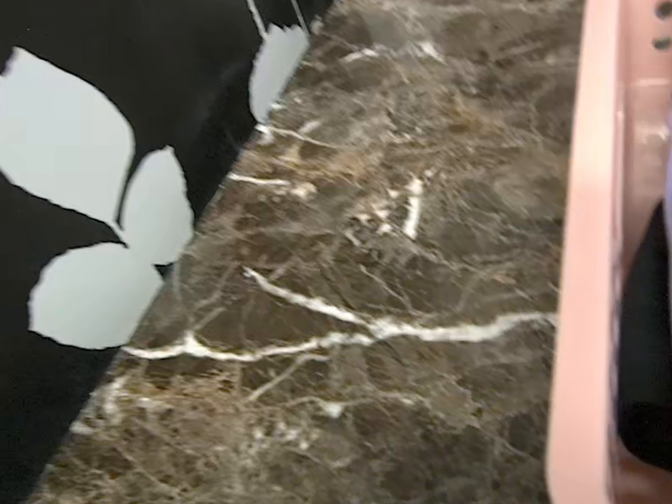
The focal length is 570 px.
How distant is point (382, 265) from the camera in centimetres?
27.1

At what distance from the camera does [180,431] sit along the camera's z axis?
0.25m

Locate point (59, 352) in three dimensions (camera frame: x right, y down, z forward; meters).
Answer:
(-0.150, 0.053, 0.329)

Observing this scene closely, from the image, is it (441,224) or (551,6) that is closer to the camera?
(441,224)

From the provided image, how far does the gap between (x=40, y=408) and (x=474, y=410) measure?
0.24 meters

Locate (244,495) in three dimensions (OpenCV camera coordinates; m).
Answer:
(-0.035, 0.090, 0.221)

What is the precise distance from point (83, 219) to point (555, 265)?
10.28 inches

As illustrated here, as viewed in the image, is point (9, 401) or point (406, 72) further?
point (406, 72)

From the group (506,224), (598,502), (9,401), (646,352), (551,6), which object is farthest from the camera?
(551,6)

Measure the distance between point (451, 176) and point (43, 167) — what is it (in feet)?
0.71

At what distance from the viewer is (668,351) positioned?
14.6 centimetres

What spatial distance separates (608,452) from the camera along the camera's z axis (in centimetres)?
10.7

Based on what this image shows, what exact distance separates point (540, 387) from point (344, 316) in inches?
3.68

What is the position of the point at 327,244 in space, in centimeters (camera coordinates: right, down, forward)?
(-0.2, -0.3, 29.4)

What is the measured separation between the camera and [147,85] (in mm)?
382

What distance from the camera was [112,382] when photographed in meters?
0.28

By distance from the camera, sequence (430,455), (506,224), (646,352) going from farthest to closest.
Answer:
(506,224), (430,455), (646,352)

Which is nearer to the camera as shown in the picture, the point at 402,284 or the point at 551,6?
the point at 402,284

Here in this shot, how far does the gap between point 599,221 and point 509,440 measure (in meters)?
0.09

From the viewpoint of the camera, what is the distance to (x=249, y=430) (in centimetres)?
24.0

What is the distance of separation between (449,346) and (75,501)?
0.557 feet

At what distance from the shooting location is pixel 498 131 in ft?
0.99

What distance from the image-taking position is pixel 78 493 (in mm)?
250
